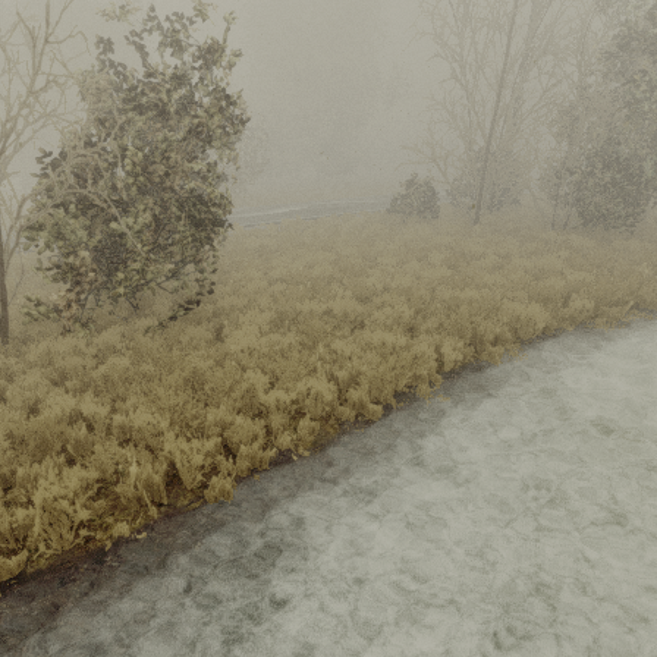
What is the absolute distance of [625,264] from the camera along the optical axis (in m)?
12.7

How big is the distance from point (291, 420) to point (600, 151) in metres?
16.0

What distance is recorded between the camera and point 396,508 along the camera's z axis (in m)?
5.01

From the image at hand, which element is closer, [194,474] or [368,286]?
[194,474]

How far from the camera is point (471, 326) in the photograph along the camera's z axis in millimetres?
8359

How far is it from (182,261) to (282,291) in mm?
2371

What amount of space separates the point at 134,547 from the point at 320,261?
1045cm

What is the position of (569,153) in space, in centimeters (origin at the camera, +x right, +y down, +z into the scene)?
(838, -618, 1768)

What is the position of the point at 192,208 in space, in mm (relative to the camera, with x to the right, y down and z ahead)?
(-2505, -2187, 8358)

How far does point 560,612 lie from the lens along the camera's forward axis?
4.13 metres

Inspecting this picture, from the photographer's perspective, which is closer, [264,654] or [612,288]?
[264,654]

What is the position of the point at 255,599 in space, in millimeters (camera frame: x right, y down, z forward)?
(-626, 2283, 3906)

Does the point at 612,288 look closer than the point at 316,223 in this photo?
Yes

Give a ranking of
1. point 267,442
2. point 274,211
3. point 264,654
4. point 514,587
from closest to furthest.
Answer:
point 264,654 → point 514,587 → point 267,442 → point 274,211

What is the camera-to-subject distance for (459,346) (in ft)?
26.5

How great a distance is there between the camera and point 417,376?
7316 mm

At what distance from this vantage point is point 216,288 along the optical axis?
36.1 ft

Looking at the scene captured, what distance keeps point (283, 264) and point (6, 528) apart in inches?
413

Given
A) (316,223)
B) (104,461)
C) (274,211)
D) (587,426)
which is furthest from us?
(274,211)

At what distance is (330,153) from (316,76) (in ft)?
21.9

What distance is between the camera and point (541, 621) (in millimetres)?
4037
